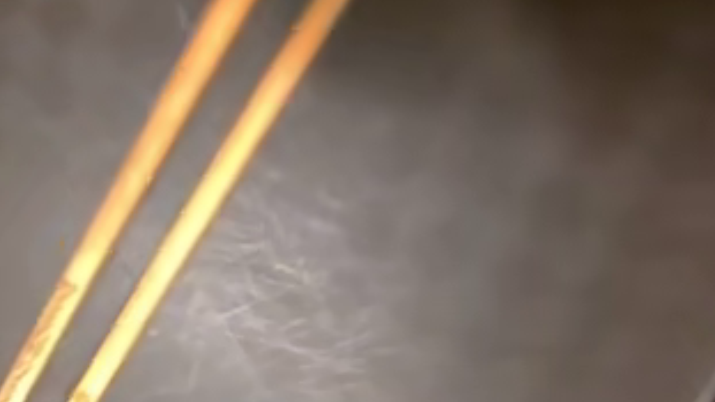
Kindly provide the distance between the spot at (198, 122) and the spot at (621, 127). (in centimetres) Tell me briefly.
approx 8.5 cm
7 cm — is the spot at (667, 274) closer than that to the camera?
Nope
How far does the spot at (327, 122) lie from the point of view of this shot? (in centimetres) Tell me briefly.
15.9 cm, roughly.
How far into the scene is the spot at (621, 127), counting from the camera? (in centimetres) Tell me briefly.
Roughly 15.7 cm.
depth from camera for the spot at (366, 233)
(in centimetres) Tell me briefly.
Maybe 16.7 cm.
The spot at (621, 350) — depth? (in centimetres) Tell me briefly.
It's roughly 17.4 cm from the lens.
